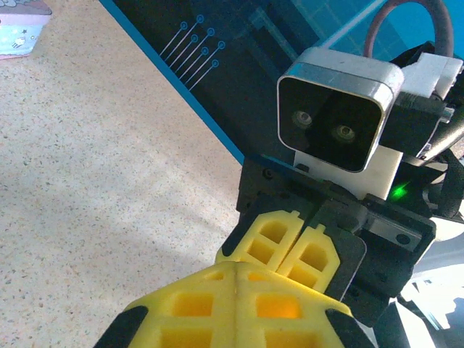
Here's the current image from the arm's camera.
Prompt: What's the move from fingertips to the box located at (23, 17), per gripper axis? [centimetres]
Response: left: 25.2, up: 8.7, forward: 30.4

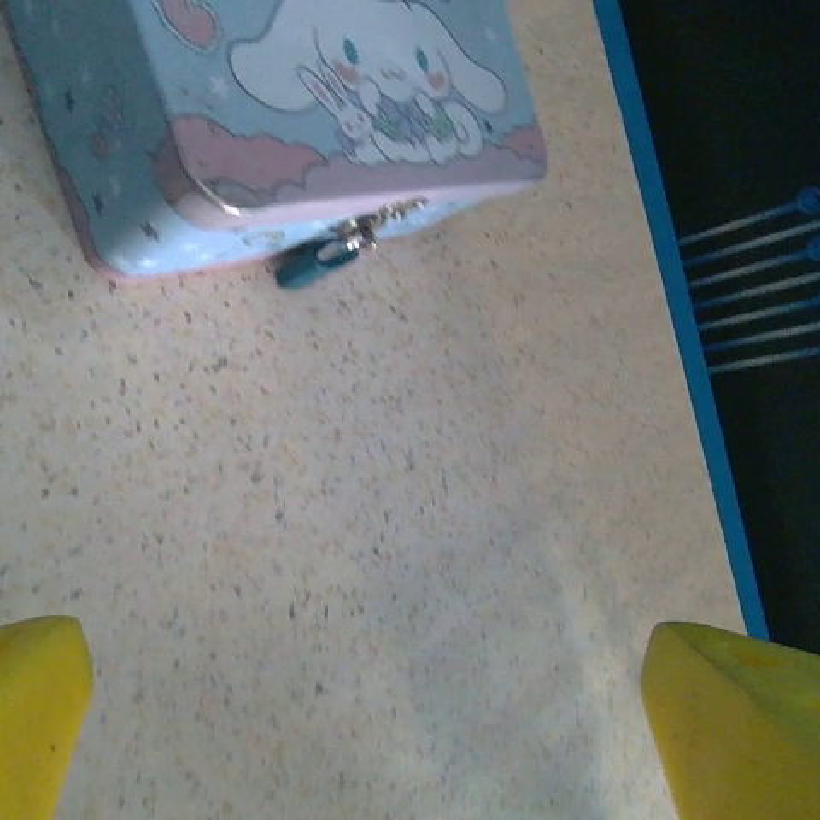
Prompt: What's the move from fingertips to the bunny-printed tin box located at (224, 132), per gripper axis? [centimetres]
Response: left: 3.7, up: 5.9, forward: 11.5

